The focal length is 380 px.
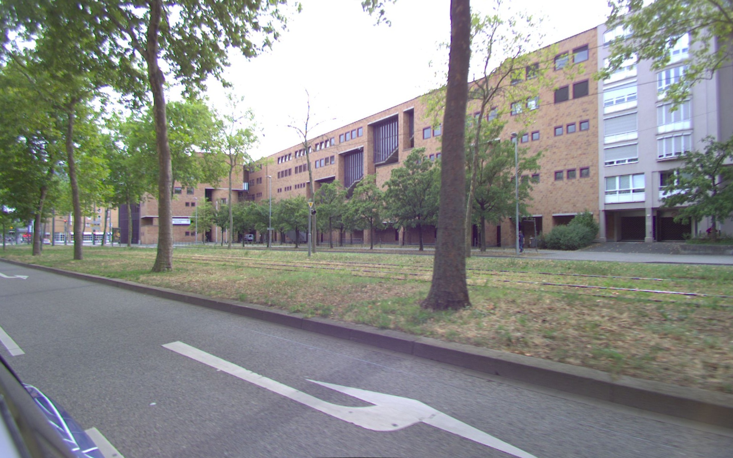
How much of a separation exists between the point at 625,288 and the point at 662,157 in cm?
3014

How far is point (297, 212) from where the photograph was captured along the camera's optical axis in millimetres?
46712

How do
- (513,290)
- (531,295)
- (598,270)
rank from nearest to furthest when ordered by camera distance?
(531,295), (513,290), (598,270)

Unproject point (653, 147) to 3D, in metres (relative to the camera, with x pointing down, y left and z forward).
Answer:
(-6.63, -24.77, 32.21)

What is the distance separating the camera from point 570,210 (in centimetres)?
3732

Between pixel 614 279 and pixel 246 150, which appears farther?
pixel 246 150

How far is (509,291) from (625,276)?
19.3ft

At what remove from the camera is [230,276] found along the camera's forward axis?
12341 millimetres

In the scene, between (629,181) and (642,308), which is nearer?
(642,308)

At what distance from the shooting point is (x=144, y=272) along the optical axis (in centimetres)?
1388

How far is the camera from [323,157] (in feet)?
240

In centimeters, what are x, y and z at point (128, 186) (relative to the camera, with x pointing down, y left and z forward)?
(-506, 2950, 4843)

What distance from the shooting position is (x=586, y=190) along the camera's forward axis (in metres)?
36.3

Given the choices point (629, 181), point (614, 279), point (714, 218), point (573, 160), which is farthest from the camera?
point (573, 160)

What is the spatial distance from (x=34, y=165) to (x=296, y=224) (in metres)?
23.0

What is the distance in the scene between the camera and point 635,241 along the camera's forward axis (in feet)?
121

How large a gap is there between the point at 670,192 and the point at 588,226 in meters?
7.06

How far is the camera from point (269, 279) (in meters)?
11.4

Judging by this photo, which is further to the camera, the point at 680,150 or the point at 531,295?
the point at 680,150

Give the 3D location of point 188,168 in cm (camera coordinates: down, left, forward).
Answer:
(-590, 1777, 3919)

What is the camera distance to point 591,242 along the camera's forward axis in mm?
33580

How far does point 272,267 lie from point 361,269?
428 cm

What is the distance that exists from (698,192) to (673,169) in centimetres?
221
